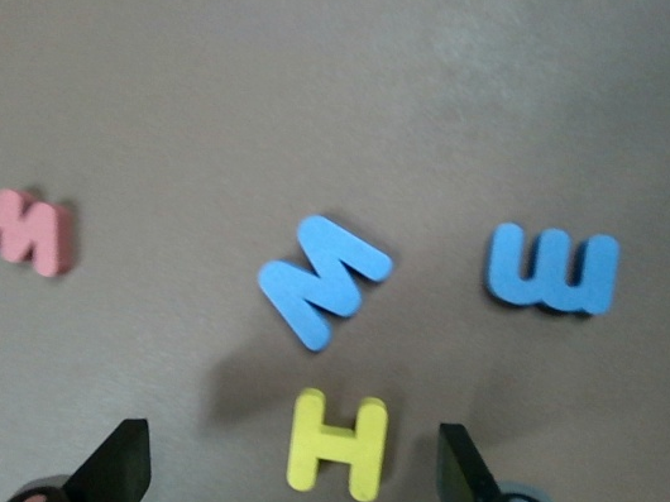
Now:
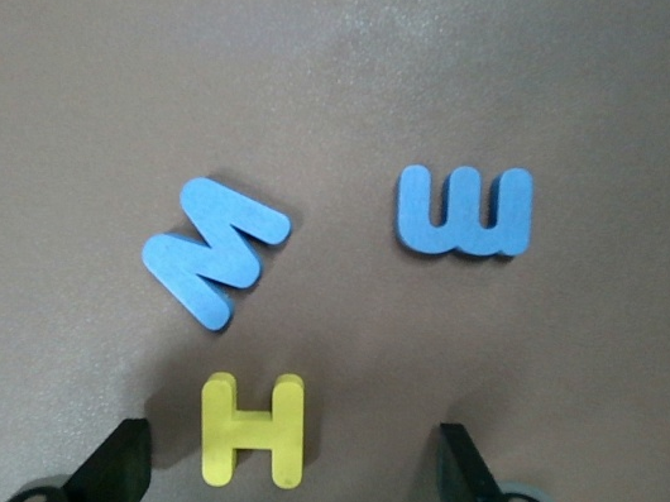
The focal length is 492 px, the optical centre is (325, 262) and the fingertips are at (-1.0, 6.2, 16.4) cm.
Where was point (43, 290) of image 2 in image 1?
[167, 297]
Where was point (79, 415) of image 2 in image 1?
[182, 410]
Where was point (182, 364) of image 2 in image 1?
[280, 377]
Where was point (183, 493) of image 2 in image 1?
[266, 494]
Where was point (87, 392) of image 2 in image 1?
[192, 391]
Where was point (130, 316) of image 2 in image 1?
[239, 329]
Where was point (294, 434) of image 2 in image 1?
[373, 452]
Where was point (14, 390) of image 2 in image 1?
[131, 380]
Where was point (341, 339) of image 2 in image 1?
[424, 372]
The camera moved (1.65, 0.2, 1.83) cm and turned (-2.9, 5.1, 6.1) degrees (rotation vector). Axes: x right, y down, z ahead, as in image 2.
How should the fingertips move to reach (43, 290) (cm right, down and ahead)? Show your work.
In image 1: (167, 297)
Lens distortion: small
Without the rotation = (167, 297) rotated by (2.9, -5.1, -6.1) degrees = (121, 292)
Disparity in x = 121 - 43 = 78 px
Pixels from centre = 121 - 325 = -204 px
Depth = (focal length × move right - pixels from centre × move ahead) / disparity = (492 × 1.65 - (-204) × 1.83) / 78 = (811.8 - (-373.32)) / 78 = 1185.12 / 78 = 15.2 cm
Right of the camera = (x - centre x) × depth / focal length = (43 - 325) × 15.2 / 492 = -8.7 cm
Down from the camera = (y - centre y) × depth / focal length = (290 - 262) × 15.2 / 492 = 0.9 cm
Offset = (right, down, depth) - fingertips = (-8.7, 0.9, 15.2) - (-1.0, 6.2, 16.4) = (-7.7, -5.3, -1.2) cm
Would the fingertips close on that exact spot? no
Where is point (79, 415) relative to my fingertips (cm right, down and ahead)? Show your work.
In image 1: (182, 410)
Lens distortion: small
Without the rotation = (182, 410) rotated by (2.9, -5.1, -6.1) degrees = (151, 404)
Disparity in x = 151 - 79 = 72 px
Pixels from centre = 151 - 325 = -174 px
Depth = (focal length × move right - pixels from centre × move ahead) / disparity = (492 × 1.65 - (-174) × 1.83) / 72 = (811.8 - (-318.42)) / 72 = 1130.22 / 72 = 15.7 cm
Right of the camera = (x - centre x) × depth / focal length = (79 - 325) × 15.7 / 492 = -7.8 cm
Down from the camera = (y - centre y) × depth / focal length = (415 - 262) × 15.7 / 492 = 4.9 cm
Offset = (right, down, depth) - fingertips = (-7.8, 4.9, 15.7) - (-1.0, 6.2, 16.4) = (-6.8, -1.3, -0.7) cm
Would the fingertips close on that exact spot? no
